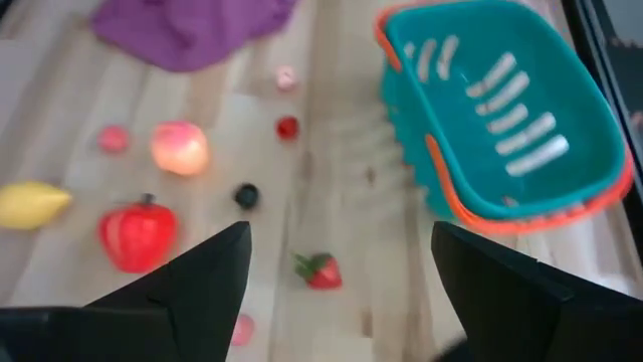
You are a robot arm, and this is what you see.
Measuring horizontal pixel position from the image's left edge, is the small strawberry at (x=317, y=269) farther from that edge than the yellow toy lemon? Yes
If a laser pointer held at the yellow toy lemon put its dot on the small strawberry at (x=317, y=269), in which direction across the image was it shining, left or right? Right
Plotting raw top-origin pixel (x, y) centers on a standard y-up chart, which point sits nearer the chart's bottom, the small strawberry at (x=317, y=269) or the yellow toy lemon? The yellow toy lemon
